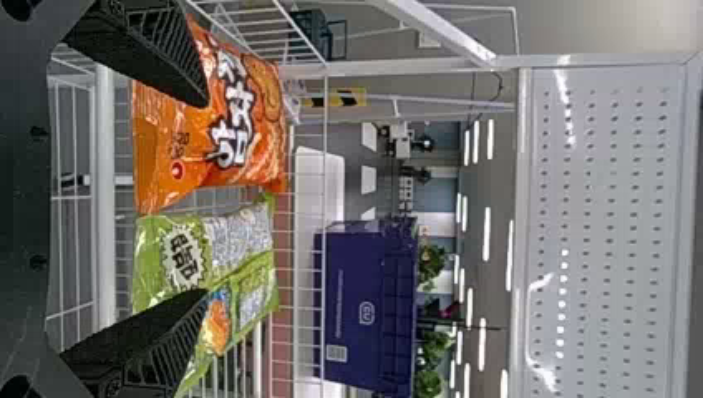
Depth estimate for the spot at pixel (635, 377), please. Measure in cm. 43.7 cm
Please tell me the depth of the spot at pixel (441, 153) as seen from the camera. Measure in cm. 960.1 cm
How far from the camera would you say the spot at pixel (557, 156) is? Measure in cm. 44.0 cm
